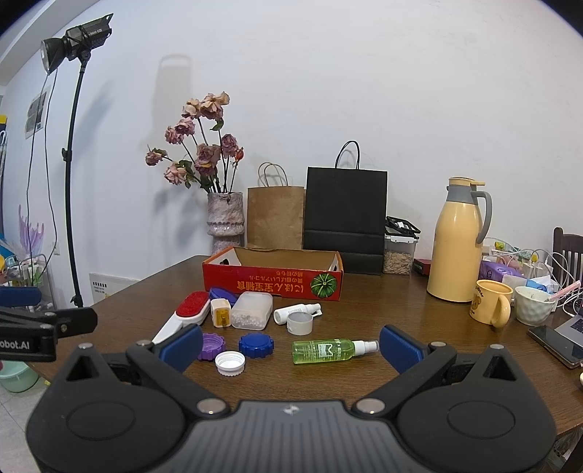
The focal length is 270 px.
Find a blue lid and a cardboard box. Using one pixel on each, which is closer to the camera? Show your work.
Blue lid: at (254, 345), depth: about 38.9 cm
Cardboard box: at (288, 273), depth: about 61.4 cm
Comparison: 38.9 < 61.4
Closer to the camera: blue lid
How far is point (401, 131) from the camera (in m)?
0.839
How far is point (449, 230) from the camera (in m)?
0.593
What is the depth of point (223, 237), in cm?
91.4
